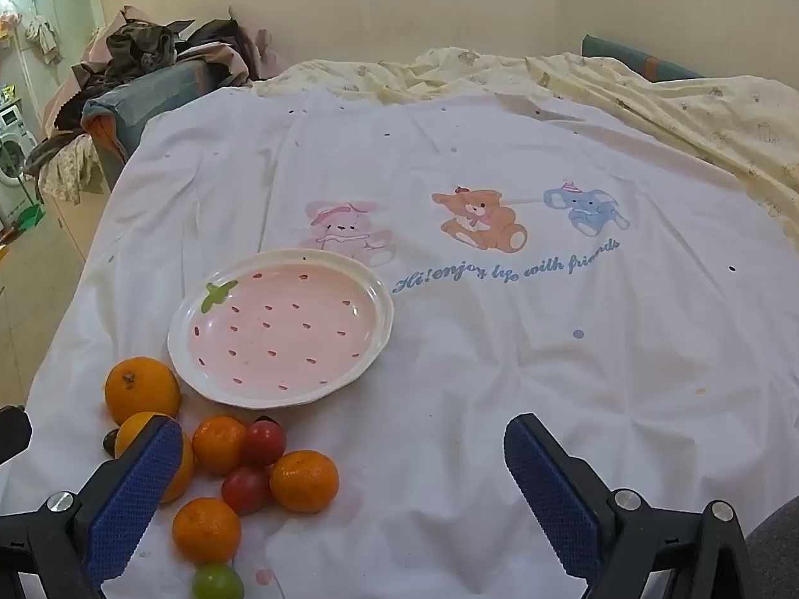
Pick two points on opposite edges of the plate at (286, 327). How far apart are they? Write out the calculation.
Real size ≈ 19.7 cm
Edges: (168, 344), (392, 312)
Size in the image = √((392 − 168)² + (344 − 312)²) = 226 px
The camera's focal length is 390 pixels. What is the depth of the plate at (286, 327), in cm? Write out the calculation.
Depth = focal length × real size / size in the image = 390 × 19.7 / 226 = 34.0 cm
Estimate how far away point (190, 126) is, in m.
0.64
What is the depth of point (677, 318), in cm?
28.1
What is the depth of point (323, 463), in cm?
23.2
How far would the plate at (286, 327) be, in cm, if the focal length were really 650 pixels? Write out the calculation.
Depth = focal length × real size / size in the image = 650 × 19.7 / 226 = 56.7 cm
